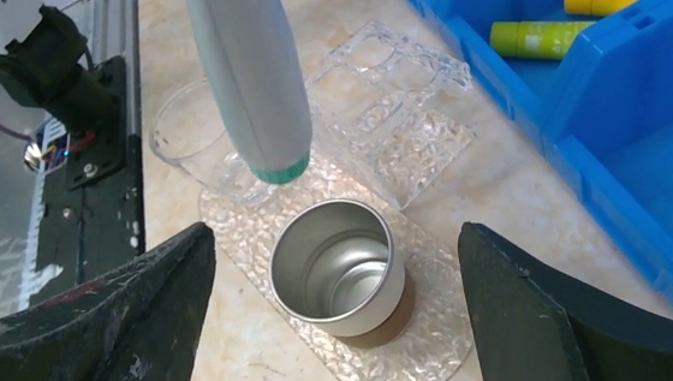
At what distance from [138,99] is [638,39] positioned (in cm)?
52.9

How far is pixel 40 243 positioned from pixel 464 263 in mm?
516

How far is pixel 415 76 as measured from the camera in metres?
0.47

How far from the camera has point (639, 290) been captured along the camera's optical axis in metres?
0.32

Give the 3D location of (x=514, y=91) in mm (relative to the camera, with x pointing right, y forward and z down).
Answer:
(124, 353, -68)

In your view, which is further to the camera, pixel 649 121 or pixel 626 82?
pixel 649 121

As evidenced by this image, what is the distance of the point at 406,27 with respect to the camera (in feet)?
1.69

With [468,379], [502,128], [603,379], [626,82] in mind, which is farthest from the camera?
[502,128]

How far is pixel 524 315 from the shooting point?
0.319 ft

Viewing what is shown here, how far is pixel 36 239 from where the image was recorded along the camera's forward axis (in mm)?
540

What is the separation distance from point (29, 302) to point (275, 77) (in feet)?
1.48

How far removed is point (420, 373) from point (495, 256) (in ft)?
0.81

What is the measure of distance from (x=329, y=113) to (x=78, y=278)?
278 mm

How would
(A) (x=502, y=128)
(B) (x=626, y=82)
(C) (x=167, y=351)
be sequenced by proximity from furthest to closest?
1. (A) (x=502, y=128)
2. (B) (x=626, y=82)
3. (C) (x=167, y=351)

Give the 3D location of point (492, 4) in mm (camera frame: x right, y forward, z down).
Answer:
(129, 417, -154)

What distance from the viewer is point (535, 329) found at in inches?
3.62

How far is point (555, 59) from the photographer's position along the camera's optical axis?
419 millimetres

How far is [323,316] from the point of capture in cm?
35.3

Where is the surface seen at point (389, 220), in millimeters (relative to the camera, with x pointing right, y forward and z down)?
(42, 406, 23)

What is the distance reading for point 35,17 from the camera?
19.51 inches

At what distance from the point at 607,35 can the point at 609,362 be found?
27.0cm

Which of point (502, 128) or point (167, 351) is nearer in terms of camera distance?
point (167, 351)
